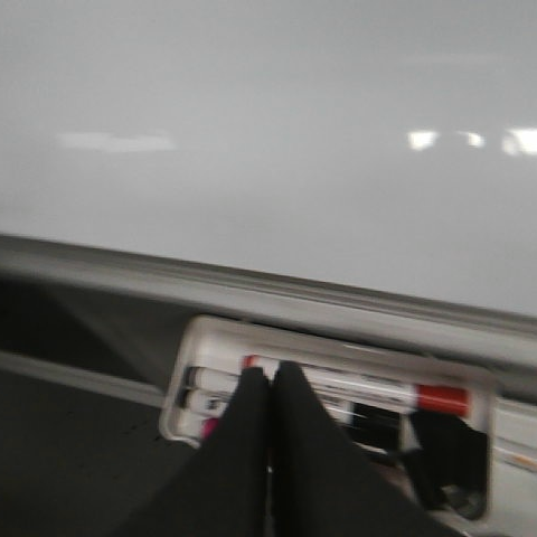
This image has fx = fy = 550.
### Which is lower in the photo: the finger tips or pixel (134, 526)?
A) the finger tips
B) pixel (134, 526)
B

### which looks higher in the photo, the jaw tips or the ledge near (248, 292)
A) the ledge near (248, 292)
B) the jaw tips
A

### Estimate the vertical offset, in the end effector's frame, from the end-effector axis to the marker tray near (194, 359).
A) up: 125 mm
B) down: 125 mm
B

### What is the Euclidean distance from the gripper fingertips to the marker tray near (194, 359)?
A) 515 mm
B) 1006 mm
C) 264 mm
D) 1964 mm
C

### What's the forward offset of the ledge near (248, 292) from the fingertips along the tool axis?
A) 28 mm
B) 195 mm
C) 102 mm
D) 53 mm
C

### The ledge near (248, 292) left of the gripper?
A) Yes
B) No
A

